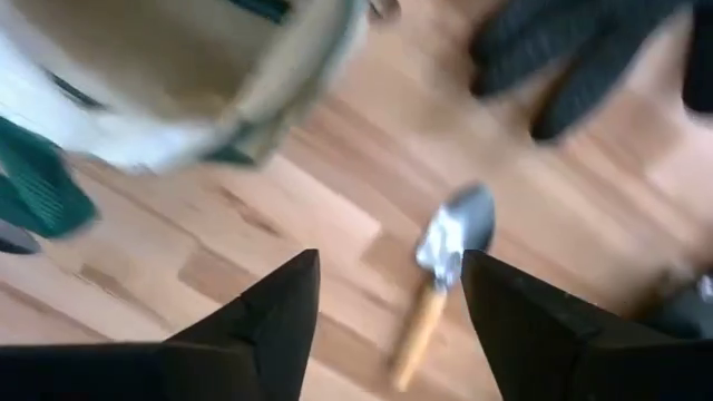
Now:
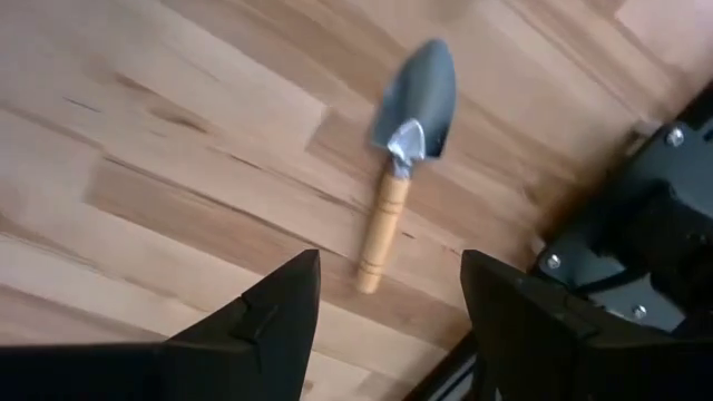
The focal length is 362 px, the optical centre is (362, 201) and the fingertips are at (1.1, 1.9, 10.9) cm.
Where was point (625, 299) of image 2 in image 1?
out of view
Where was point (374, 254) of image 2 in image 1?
[410, 352]
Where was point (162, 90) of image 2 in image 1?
[252, 203]
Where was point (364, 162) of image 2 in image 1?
[408, 274]
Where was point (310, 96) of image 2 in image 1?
[370, 218]
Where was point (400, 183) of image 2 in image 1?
[438, 295]
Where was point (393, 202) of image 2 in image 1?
[431, 310]
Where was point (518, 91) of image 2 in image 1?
[553, 229]
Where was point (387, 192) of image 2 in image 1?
[425, 301]
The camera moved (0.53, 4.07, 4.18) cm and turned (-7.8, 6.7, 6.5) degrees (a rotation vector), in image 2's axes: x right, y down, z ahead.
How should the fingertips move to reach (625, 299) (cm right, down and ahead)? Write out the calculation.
In image 1: out of view, so can't triangulate
Depth by eye ~ 25.1 cm
Right of the camera ~ 18.5 cm
Down from the camera ~ 6.8 cm
From the fingertips = (right, down, depth) - fingertips = (18.5, 6.8, 25.1) - (1.1, 1.9, 10.9) = (17.4, 4.9, 14.2) cm
Is that point where the fingertips would close? no
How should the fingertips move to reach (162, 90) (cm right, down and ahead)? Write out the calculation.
In image 1: (252, 203)
Lens distortion: small
Without the rotation = (252, 203) rotated by (7.8, -6.7, -6.5) degrees = (201, 168)
Disparity in y = 168 - 90 = 78 px
Pixels from centre = 168 - 201 = -33 px
Depth = (focal length * move down - pixels from centre * move ahead) / disparity = (362 * 4.07 - (-33) * 4.18) / 78 = (1473.34 - (-137.94)) / 78 = 1611.28 / 78 = 20.7 cm
Right of the camera = (x - centre x) * depth / focal length = (162 - 362) * 20.7 / 362 = -11.4 cm
Down from the camera = (y - centre y) * depth / focal length = (90 - 201) * 20.7 / 362 = -6.3 cm
From the fingertips = (right, down, depth) - fingertips = (-11.4, -6.3, 20.7) - (1.1, 1.9, 10.9) = (-12.5, -8.2, 9.8) cm
Is that point where the fingertips would close? no
